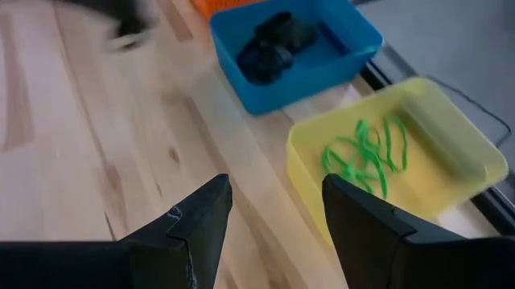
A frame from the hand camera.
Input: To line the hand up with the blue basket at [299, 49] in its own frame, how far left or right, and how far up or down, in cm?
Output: right by 5.1, up by 4.9
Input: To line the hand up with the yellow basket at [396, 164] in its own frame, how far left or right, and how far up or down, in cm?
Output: right by 15.3, down by 7.6
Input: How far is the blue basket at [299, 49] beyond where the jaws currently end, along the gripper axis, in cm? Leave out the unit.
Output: 30.2
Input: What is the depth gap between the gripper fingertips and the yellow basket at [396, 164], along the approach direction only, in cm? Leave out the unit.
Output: 18.1
